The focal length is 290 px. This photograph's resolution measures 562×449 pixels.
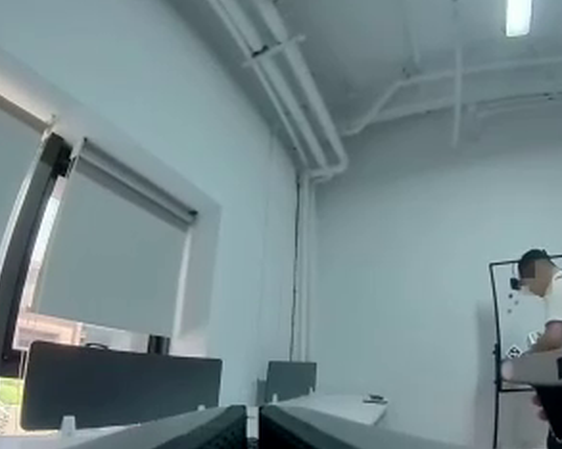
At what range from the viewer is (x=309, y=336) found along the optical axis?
2200mm

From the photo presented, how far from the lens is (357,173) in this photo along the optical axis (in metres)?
2.866

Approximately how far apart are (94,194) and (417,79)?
2718 mm

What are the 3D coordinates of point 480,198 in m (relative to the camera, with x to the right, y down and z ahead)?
(1.755, -0.267, 2.344)

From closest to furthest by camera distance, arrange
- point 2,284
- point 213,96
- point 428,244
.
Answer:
point 2,284, point 213,96, point 428,244

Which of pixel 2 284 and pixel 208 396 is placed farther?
pixel 208 396

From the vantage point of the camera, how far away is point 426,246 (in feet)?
7.713

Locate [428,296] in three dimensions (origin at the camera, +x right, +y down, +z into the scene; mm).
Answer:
(1202, 551, 2180)

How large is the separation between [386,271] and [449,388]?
1.061 meters

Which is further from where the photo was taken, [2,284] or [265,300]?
[265,300]

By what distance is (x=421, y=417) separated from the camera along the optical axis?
1.815m

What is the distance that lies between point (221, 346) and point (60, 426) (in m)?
0.832

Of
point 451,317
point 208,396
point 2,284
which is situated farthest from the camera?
point 451,317

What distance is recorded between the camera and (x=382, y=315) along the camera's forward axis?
7.344ft

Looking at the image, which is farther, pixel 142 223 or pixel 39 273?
pixel 142 223

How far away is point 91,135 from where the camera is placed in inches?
37.86

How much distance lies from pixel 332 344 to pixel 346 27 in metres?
2.641

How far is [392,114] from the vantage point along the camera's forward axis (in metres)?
2.773

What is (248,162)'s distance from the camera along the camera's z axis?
73.22 inches

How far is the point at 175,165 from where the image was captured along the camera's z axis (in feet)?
3.985

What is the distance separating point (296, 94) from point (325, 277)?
1543mm

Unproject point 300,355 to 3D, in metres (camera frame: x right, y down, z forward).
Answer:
(0.157, 0.969, 2.001)

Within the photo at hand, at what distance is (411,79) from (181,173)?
2.308 m
